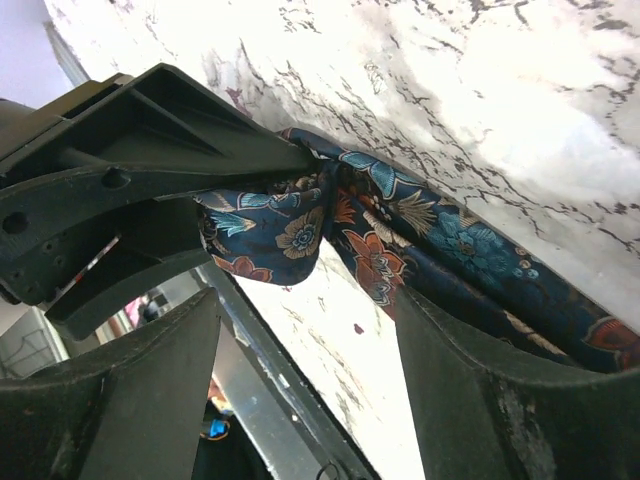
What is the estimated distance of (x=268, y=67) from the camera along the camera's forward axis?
184mm

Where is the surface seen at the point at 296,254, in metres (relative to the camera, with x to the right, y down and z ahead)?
(-0.011, 0.005, 0.166)

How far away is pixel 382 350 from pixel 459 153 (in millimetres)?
129

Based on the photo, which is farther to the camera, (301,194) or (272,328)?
(272,328)

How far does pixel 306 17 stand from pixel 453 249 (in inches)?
4.07

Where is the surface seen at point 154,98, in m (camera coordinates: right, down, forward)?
(-0.073, -0.062, 0.168)

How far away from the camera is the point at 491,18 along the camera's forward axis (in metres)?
0.097

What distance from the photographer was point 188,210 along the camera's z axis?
183 mm

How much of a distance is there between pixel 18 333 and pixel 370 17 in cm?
249.9

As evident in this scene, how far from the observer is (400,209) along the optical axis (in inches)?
5.66

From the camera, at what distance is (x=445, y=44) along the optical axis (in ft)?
0.361

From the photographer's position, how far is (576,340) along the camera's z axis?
0.353 ft

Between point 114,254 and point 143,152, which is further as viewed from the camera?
point 114,254

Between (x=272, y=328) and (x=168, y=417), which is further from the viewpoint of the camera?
(x=272, y=328)

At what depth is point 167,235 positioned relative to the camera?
0.588ft

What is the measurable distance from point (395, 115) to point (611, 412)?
0.372 feet

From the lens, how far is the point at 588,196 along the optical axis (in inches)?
3.85

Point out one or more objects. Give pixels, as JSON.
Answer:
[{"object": "tie", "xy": [450, 241]}]
